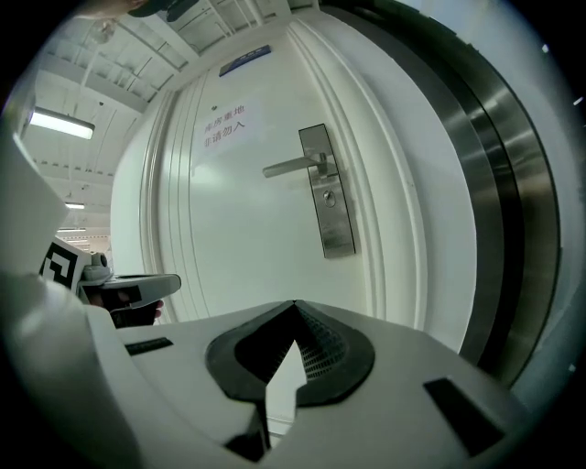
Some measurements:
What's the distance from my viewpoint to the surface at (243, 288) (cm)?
36.8 centimeters.
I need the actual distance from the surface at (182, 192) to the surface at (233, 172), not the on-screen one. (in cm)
26.2 centimeters.
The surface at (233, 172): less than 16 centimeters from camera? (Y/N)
N.
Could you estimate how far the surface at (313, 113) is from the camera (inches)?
12.0 inches.
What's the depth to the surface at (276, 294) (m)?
0.337 meters.
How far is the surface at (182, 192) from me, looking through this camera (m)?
0.445 meters.
